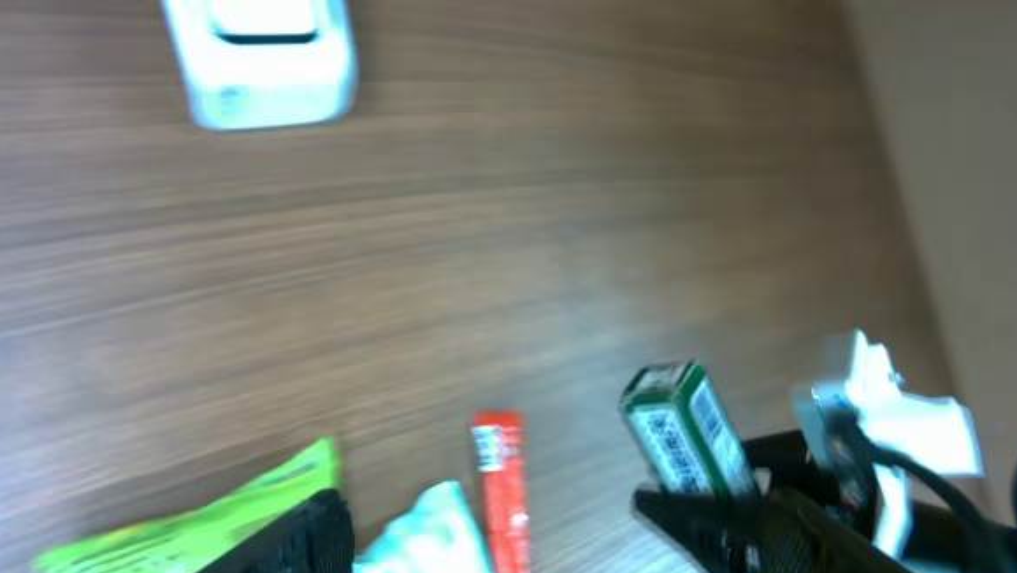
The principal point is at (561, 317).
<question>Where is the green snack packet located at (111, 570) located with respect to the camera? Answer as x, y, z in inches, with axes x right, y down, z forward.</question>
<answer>(-9.0, 5.1, 11.4)</answer>
